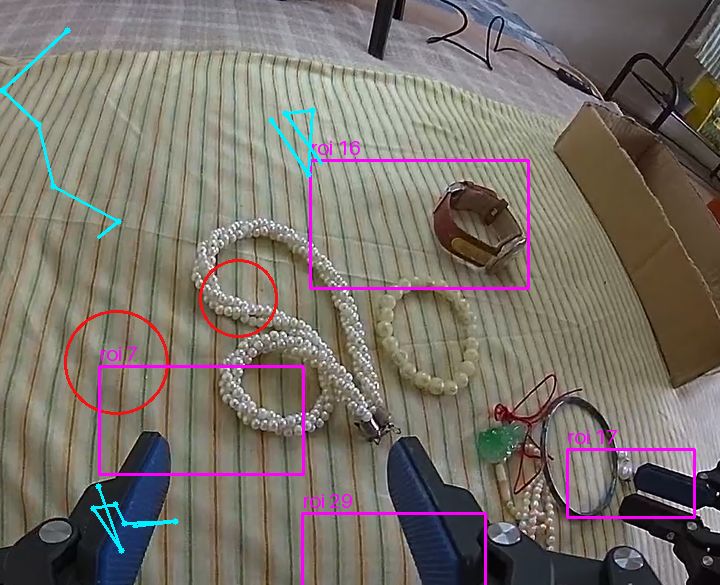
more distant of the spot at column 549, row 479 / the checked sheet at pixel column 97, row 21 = checked sheet at pixel column 97, row 21
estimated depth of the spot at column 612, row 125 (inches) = 15.7
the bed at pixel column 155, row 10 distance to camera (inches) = 12.5
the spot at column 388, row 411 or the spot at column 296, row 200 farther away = spot at column 296, row 200
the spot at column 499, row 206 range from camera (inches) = 11.0
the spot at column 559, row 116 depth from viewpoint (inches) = 19.0
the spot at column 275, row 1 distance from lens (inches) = 15.6
